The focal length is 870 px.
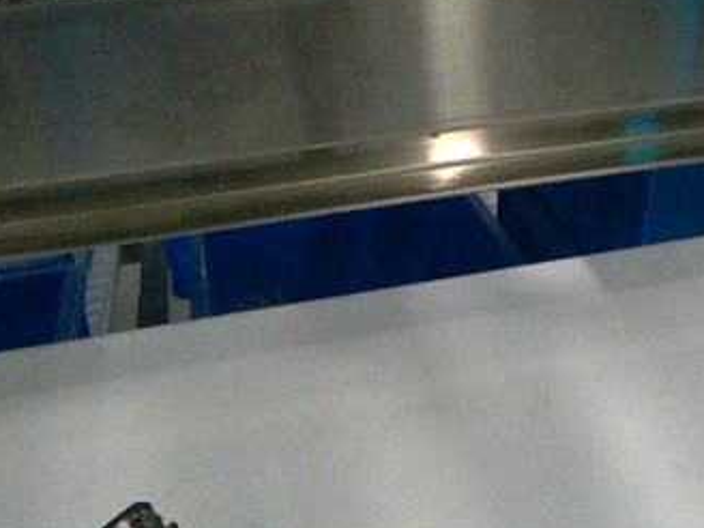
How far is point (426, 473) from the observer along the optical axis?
371 millimetres

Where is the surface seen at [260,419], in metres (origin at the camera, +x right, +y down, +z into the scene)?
(-0.041, 0.072, 0.403)

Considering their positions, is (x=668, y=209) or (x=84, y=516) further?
(x=668, y=209)

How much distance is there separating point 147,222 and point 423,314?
15.1cm

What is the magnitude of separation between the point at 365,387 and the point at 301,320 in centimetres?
6.0

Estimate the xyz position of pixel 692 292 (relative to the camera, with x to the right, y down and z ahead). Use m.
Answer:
(0.184, 0.015, 0.452)

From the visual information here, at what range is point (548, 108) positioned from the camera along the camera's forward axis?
1.254 ft

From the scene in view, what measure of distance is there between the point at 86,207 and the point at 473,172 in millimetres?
164

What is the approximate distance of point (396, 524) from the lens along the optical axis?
0.350 metres

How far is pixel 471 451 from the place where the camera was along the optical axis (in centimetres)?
37.8

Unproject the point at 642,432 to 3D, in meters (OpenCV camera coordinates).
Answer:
(0.132, 0.077, 0.379)

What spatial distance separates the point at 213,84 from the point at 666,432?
9.65 inches

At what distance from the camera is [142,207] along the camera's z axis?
37.3 cm

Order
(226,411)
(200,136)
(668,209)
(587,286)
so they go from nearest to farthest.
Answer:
(200,136) < (226,411) < (587,286) < (668,209)

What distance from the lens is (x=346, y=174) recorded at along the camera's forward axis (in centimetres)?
38.3

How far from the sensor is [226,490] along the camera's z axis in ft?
1.220

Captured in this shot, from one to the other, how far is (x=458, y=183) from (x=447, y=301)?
86mm

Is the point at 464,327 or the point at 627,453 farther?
the point at 464,327

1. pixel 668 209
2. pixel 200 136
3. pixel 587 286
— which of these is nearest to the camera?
pixel 200 136

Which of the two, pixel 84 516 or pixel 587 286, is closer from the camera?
pixel 84 516

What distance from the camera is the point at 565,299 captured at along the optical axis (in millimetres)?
455

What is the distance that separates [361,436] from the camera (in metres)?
0.390

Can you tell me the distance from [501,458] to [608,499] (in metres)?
0.050
